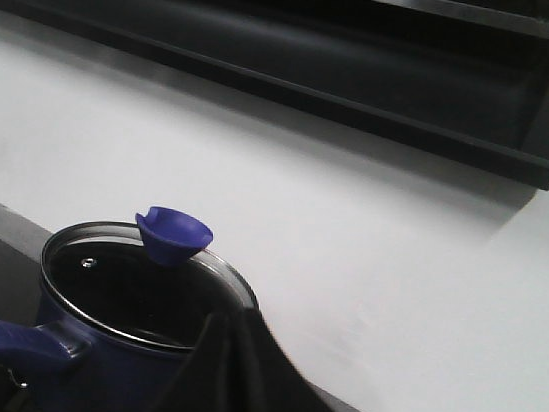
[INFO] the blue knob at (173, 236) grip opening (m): 0.050
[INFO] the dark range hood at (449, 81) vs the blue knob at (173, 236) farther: dark range hood
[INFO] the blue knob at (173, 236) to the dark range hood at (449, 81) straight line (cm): 30.8
